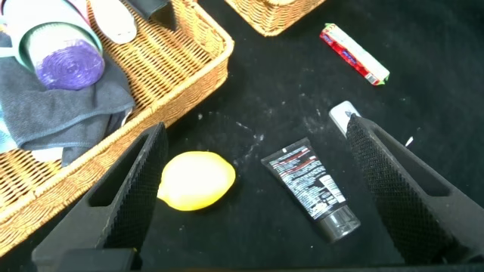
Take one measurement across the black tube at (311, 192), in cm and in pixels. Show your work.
True size ≈ 12.9 cm
Opposite edges: (283, 148), (340, 238)
Size in pixels = √((340 - 283)² + (238 - 148)²) = 107 px
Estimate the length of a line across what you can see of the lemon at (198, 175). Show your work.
True size ≈ 7.4 cm
Opposite edges: (174, 208), (215, 153)
Size in pixels = √((215 - 174)² + (208 - 153)²) = 69 px
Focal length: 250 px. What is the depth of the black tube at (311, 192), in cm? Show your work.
Distance = focal length × true size / size in pixels = 250 × 12.9 / 107 = 30.1 cm
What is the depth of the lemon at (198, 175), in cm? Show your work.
Distance = focal length × true size / size in pixels = 250 × 7.4 / 69 = 26.8 cm
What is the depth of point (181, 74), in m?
0.356
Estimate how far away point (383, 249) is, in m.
0.312
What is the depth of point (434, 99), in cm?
41.1
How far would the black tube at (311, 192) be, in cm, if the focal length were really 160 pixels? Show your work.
Distance = focal length × true size / size in pixels = 160 × 12.9 / 107 = 19.3 cm
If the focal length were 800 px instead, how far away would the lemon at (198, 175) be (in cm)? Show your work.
Distance = focal length × true size / size in pixels = 800 × 7.4 / 69 = 85.8 cm
